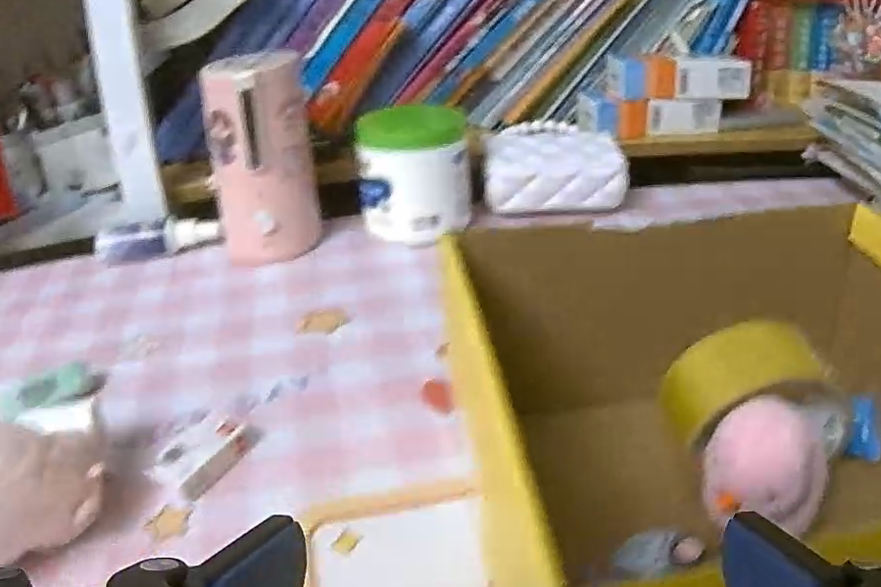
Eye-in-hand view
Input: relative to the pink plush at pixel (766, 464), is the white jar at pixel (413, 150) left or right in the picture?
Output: left
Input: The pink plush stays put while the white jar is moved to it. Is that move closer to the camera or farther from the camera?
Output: closer
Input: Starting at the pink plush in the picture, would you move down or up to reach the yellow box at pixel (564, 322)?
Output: up
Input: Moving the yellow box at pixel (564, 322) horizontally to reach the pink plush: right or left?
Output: right
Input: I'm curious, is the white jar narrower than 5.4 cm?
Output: Nope
